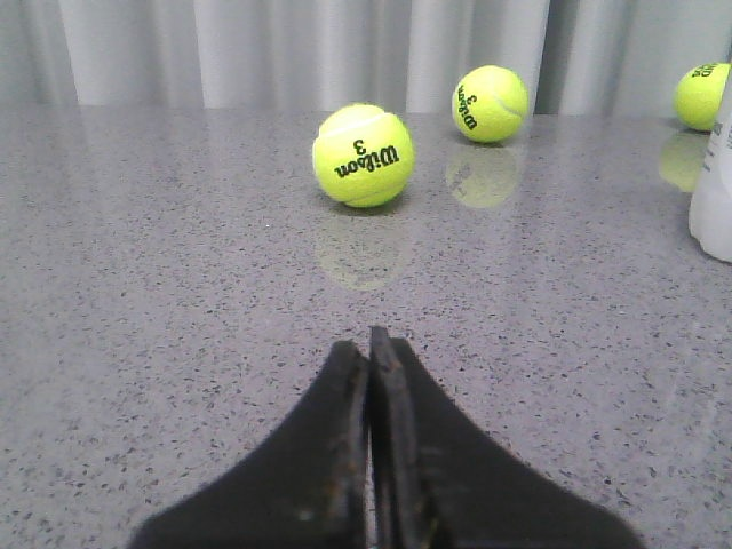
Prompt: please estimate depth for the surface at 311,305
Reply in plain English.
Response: From the viewpoint of this photo, the surface at 311,305 is 10.8 inches away.

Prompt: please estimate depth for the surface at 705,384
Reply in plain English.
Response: From the viewpoint of this photo, the surface at 705,384 is 8.9 inches away.

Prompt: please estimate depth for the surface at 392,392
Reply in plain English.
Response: From the viewpoint of this photo, the surface at 392,392 is 3.8 inches away.

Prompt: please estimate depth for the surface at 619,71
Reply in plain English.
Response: From the viewpoint of this photo, the surface at 619,71 is 25.4 inches away.

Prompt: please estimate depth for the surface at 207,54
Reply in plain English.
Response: From the viewpoint of this photo, the surface at 207,54 is 24.2 inches away.

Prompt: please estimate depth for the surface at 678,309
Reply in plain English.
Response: From the viewpoint of this photo, the surface at 678,309 is 10.8 inches away.

